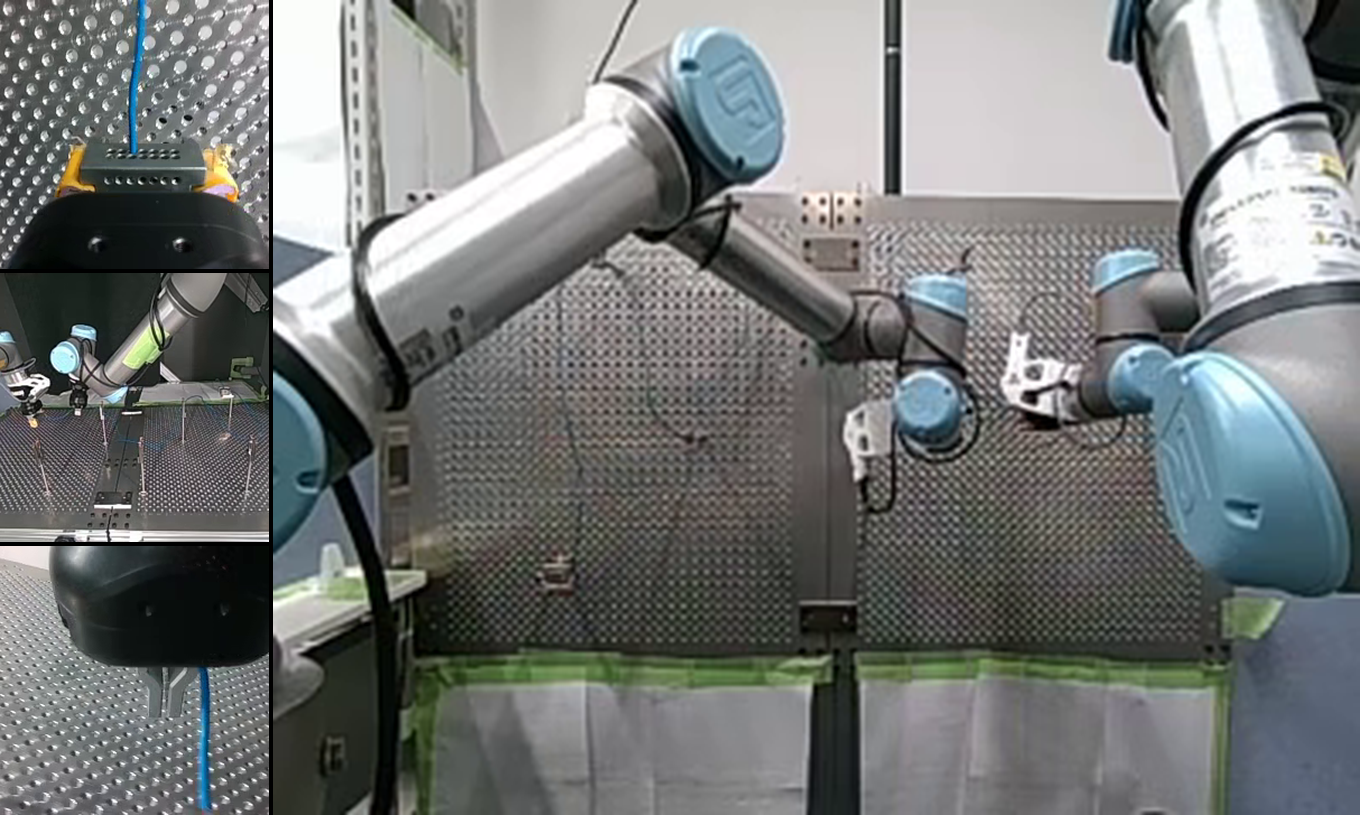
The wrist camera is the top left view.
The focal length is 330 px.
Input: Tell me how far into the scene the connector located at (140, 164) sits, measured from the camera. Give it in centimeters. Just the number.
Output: 11.6
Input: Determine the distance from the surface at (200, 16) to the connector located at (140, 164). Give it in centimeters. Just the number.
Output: 15.2
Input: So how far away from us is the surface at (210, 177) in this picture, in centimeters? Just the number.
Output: 12.0
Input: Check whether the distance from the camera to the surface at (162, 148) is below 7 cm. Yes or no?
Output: No
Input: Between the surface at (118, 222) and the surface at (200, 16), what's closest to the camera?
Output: surface at (118, 222)
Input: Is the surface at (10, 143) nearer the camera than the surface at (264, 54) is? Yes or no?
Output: No
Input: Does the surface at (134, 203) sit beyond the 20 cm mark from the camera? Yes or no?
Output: No
